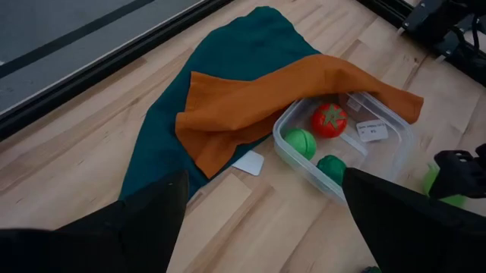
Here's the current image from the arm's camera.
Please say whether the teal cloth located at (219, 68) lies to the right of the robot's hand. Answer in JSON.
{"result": false}
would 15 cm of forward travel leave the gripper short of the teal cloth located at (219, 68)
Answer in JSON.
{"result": true}
